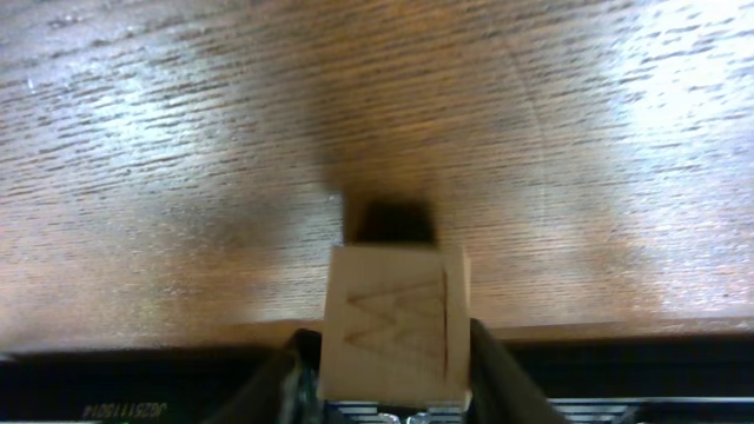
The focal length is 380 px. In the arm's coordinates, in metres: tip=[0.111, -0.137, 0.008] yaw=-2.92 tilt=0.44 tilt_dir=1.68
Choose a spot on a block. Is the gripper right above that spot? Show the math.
Block: at (394, 363)
Spot straight below the gripper: (373, 347)
Gap right in the picture ≈ 0.004 m
Gap up in the picture ≈ 0.009 m (as if seen from straight overhead; perspective puts the point's pixel below the landing spot)
Picture right, in the arm's axes = (cos(yaw), sin(yaw)) = (cos(-2.92), sin(-2.92)) = (-0.976, -0.220)
Picture up, in the arm's axes = (-sin(yaw), cos(yaw)) = (0.220, -0.976)
Move = gap right × picture right + gap up × picture up = 0.004 × (-0.976, -0.220) + 0.009 × (0.220, -0.976) = (-0.002, -0.010) m
Goal = tip + move = (0.111, -0.137) + (-0.002, -0.010) = (0.109, -0.147) m
Length of the move = √((-0.002)² + (-0.010)²) = 0.010 m
Lined up (within 0.02 m)? 0.010 < 0.02, so yes
